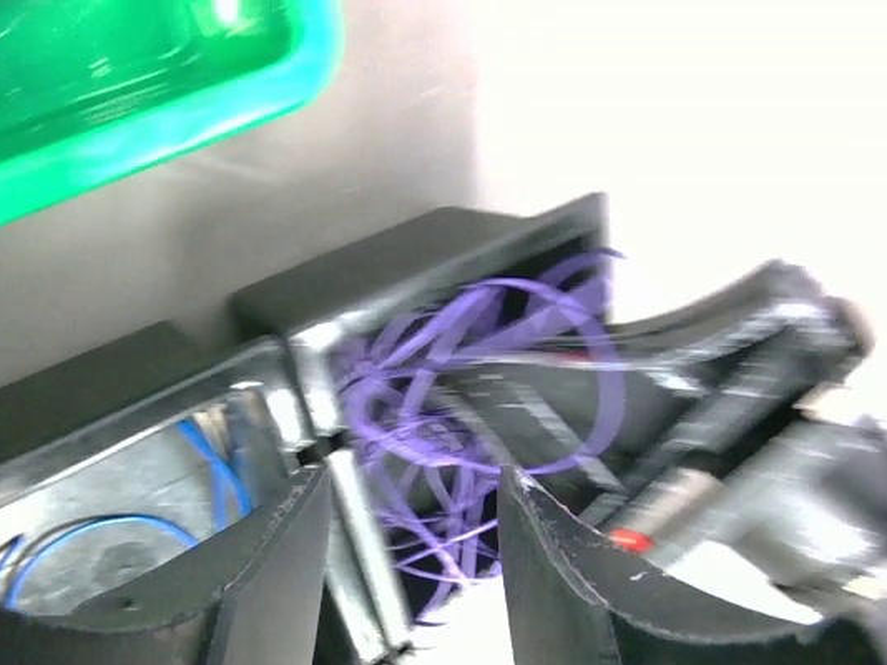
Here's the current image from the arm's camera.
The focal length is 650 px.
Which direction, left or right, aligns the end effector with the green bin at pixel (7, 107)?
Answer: Looks like left.
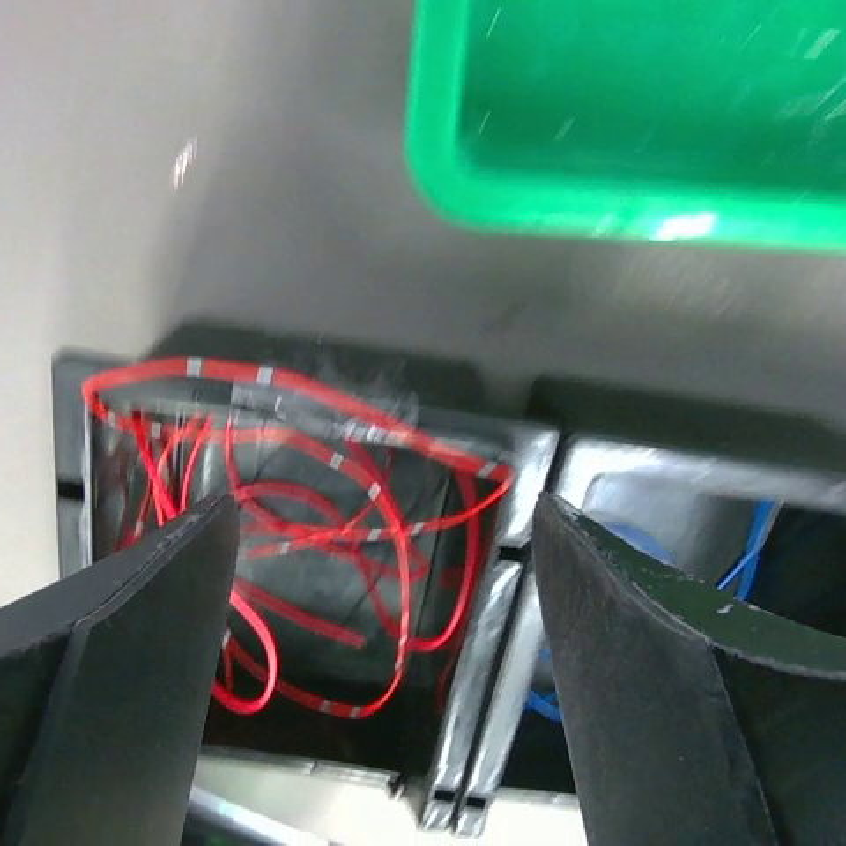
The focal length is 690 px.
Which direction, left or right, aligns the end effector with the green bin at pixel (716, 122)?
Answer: Looks like right.
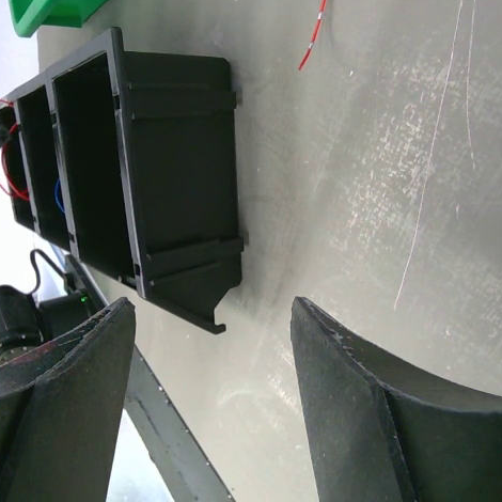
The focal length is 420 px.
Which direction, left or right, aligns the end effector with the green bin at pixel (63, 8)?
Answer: Looks like left.
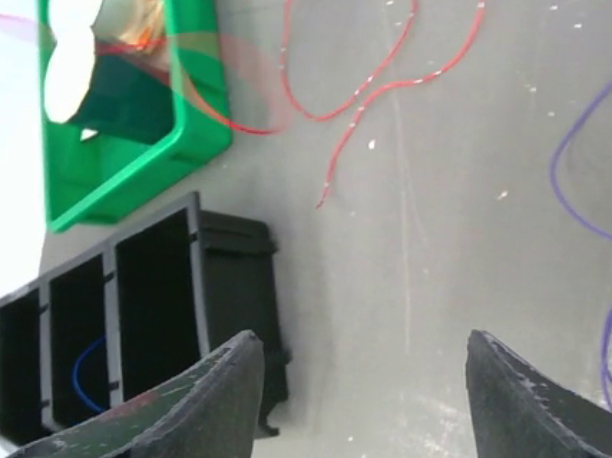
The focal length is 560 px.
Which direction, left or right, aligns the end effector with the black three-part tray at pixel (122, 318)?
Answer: Looks like left.
